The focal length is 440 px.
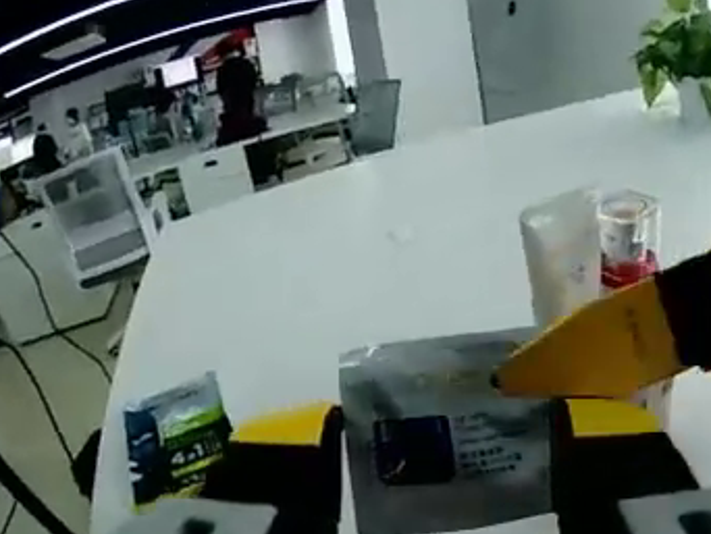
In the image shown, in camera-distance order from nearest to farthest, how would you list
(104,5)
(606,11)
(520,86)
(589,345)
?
1. (589,345)
2. (606,11)
3. (520,86)
4. (104,5)

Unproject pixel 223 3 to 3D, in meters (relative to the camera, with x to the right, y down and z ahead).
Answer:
(-2.007, -3.476, 5.082)

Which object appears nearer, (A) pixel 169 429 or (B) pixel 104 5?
(A) pixel 169 429

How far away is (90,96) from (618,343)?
679.1 centimetres

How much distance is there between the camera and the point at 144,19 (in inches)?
190.98

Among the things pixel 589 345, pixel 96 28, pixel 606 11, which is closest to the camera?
pixel 589 345

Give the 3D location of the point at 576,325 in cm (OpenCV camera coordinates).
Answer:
(5.5, 1.6, 10.0)

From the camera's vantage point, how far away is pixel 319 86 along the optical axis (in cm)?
361.9

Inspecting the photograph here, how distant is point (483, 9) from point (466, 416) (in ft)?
13.688

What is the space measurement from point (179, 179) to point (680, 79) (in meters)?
2.389

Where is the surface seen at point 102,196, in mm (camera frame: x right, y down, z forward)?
(-1152, -261, 1723)

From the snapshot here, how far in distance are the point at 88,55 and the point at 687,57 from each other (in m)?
6.666

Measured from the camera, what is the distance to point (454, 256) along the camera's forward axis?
22.63 inches

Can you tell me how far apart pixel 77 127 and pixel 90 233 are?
3.840 meters

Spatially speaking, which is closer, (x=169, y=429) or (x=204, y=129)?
(x=169, y=429)

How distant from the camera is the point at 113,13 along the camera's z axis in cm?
436.6

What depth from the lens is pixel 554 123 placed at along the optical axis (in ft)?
3.745

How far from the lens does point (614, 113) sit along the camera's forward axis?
1.111 m

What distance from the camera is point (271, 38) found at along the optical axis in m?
5.139

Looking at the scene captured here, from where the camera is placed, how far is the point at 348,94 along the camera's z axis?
10.880ft

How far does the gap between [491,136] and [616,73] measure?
201.1 centimetres

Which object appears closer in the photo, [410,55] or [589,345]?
[589,345]

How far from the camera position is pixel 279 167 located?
3.375 m
